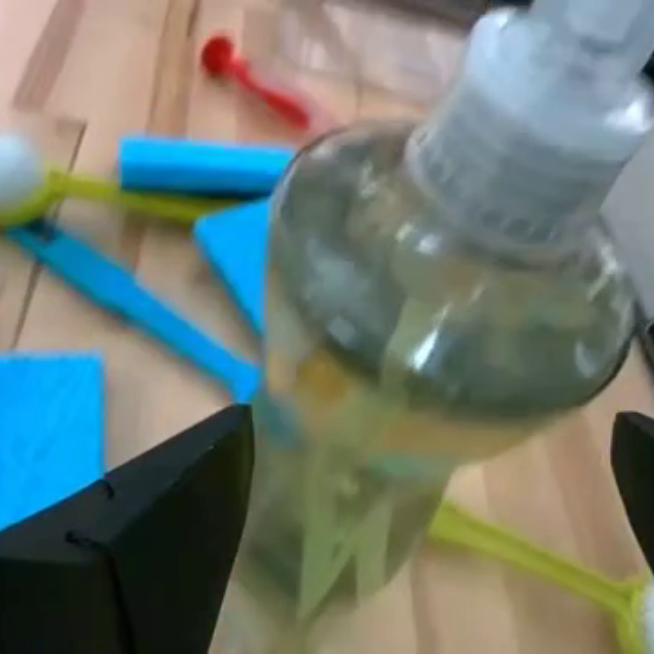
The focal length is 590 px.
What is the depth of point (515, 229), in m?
0.103
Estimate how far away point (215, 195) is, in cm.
34.6
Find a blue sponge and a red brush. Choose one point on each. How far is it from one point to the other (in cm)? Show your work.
Blue sponge: at (9, 436), depth ≈ 23.3 cm
Red brush: at (224, 64), depth ≈ 43.3 cm
Gap across the image ≈ 24.2 cm
Depth gap = 43.3 − 23.3 = 20.0 cm
Distance = √(gap across the image² + depth gap²) = √(24.2² + 20.0²) = 31.4 cm
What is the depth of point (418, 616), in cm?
25.4
